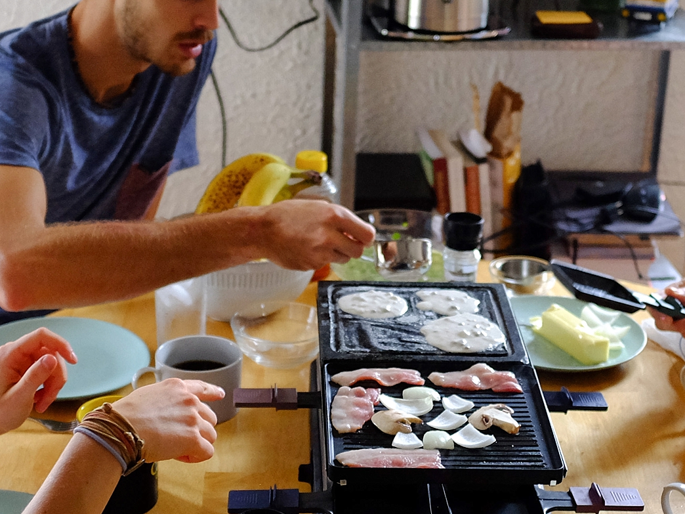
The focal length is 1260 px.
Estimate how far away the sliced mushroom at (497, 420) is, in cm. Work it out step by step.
Opposite edges: (469, 421), (520, 425)
Actual span ≈ 5.3 cm
Apparent span = √((520 - 469)² + (425 - 421)²) = 51 px
Depth = focal length × actual span / apparent span = 1260 × 5.3 / 51 = 130.9 cm
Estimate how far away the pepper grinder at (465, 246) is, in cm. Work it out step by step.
Opposite edges: (463, 212), (461, 281)
Actual span ≈ 10.3 cm
Apparent span = √((463 - 461)² + (281 - 212)²) = 69 px
Depth = focal length × actual span / apparent span = 1260 × 10.3 / 69 = 188.1 cm
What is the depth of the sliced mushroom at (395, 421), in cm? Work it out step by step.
Opposite edges: (371, 417), (413, 430)
Actual span ≈ 4.4 cm
Apparent span = √((413 - 371)² + (430 - 417)²) = 44 px
Depth = focal length × actual span / apparent span = 1260 × 4.4 / 44 = 126.0 cm
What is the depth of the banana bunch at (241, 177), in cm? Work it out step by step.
Opposite edges: (195, 210), (288, 191)
Actual span ≈ 15.4 cm
Apparent span = √((288 - 195)² + (210 - 191)²) = 95 px
Depth = focal length × actual span / apparent span = 1260 × 15.4 / 95 = 204.3 cm
